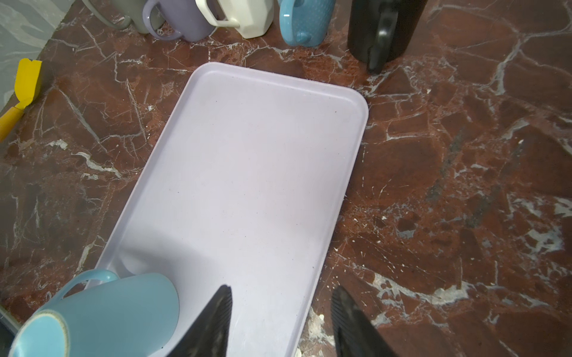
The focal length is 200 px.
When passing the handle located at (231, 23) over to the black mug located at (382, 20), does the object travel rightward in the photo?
Yes
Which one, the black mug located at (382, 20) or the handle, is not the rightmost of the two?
The handle
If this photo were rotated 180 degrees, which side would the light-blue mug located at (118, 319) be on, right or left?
Right
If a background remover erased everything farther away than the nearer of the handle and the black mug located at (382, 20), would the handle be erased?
Yes
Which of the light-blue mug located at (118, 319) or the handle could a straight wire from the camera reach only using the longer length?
The handle
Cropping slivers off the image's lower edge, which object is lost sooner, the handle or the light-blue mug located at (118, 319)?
The light-blue mug
